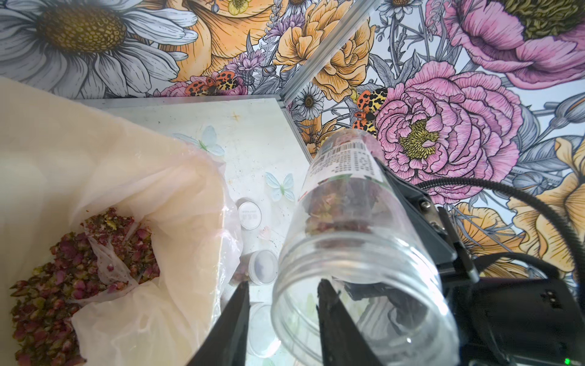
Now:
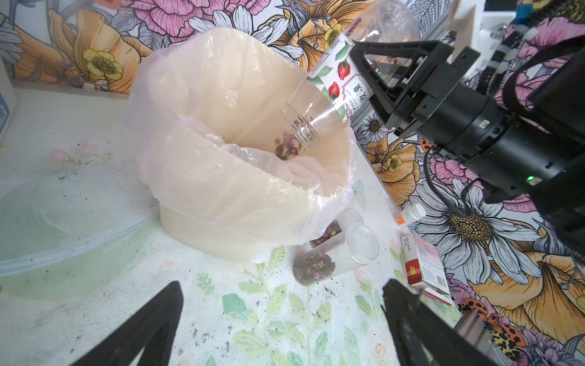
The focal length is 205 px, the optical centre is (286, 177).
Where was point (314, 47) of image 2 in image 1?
[214, 11]
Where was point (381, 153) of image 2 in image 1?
[315, 134]
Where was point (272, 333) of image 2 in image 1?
out of view
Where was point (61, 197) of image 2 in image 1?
out of view
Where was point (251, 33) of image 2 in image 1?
out of view
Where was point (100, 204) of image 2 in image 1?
out of view
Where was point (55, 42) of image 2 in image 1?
out of view
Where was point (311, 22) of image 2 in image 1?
out of view
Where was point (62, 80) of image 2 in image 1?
out of view
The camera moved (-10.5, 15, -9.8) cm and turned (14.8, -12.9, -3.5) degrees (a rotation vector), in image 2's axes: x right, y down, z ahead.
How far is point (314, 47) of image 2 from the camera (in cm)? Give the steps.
Same point in image 1: (214, 11)
Lens distortion: small, but non-square pixels can throw off triangulation
Depth by eye ≈ 57.3 cm
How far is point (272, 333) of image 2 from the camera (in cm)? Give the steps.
Same point in image 1: out of view, so can't triangulate
Depth by eye ≈ 34.5 cm
